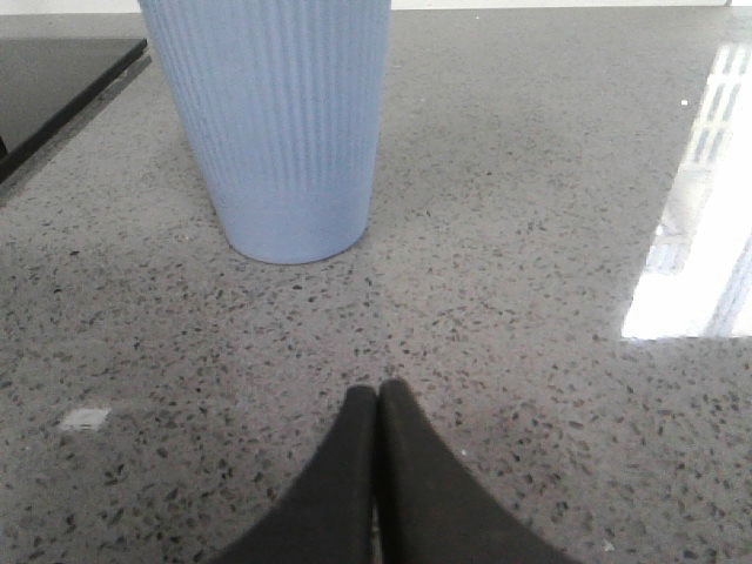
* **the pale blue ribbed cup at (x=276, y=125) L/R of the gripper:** left
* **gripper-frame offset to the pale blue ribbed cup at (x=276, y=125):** left: 3.0 cm, up: 5.1 cm, forward: 7.4 cm
